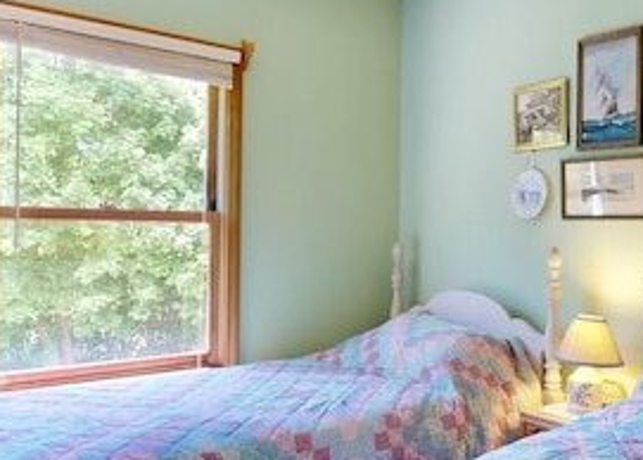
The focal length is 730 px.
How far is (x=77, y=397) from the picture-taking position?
8.43ft

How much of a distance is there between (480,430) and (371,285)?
4.39 ft

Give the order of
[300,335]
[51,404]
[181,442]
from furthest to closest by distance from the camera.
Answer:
[300,335], [51,404], [181,442]

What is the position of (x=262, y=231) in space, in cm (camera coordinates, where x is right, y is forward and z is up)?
(-28, 358, -2)

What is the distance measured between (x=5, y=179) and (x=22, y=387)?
0.82 metres

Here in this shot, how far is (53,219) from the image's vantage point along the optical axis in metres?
3.05

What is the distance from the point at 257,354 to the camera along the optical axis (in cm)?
353

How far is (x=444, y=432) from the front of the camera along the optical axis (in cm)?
256

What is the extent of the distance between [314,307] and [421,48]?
1478 mm

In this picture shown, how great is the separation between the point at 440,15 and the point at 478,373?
1.96 metres

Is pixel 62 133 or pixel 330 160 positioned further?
pixel 330 160

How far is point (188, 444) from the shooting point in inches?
80.9

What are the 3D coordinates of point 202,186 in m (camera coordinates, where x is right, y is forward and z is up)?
(-0.54, 3.47, 0.18)

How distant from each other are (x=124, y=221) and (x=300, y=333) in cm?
102

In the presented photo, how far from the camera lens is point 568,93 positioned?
3.14 metres

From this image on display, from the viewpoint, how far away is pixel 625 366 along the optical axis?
109 inches

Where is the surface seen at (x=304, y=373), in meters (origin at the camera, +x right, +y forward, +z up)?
(-0.07, 3.06, -0.62)

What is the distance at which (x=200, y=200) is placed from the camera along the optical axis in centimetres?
345

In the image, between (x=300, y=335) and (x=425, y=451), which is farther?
(x=300, y=335)

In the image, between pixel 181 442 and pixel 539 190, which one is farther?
pixel 539 190

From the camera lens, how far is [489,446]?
273 cm

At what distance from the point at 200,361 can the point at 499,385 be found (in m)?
1.39

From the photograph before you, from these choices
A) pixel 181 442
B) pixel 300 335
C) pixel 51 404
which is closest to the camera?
pixel 181 442
